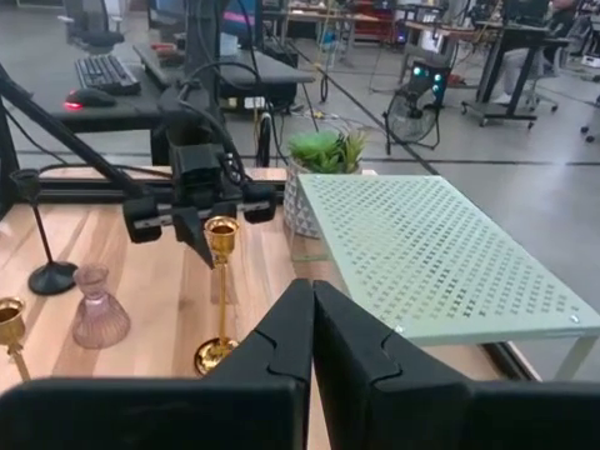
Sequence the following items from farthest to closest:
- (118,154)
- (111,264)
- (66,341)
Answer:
(118,154) → (111,264) → (66,341)

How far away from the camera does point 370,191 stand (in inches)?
22.42

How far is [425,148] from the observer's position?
141.89 inches

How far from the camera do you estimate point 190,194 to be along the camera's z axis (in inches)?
19.26

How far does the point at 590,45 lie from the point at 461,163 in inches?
100.63

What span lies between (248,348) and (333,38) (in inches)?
219.51

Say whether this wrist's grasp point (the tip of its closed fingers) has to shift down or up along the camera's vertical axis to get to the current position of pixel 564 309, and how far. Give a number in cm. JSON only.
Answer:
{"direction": "down", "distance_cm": 5.9}

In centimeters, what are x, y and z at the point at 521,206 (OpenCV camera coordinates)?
(148.3, -12.1, 282.0)

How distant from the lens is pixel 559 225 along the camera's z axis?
2.648 m

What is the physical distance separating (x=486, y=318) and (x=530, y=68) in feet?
15.796

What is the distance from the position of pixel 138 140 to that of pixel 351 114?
85.50 inches

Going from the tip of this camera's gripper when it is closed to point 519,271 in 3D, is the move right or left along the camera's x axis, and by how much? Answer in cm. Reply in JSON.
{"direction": "right", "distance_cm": 22.4}

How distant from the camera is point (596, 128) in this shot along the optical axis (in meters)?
4.535

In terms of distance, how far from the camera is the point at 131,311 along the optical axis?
0.524m

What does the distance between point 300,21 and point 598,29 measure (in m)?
3.157

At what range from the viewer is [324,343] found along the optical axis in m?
0.083

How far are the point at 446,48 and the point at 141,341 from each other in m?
5.015

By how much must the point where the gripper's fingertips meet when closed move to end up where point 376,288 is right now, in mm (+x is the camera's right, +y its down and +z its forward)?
(68, 40, 277)

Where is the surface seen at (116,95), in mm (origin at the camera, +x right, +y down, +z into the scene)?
(-513, -362, 1101)

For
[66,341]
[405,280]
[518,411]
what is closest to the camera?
[518,411]

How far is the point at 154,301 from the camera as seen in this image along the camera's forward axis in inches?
21.45

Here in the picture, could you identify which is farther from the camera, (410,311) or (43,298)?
(43,298)

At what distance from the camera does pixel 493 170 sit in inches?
130.63

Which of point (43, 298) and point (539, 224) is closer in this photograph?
point (43, 298)

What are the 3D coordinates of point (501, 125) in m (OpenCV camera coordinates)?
(2.142, -1.059, 4.466)

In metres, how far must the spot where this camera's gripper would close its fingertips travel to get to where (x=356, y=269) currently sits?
0.304

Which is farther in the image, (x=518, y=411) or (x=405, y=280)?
(x=405, y=280)
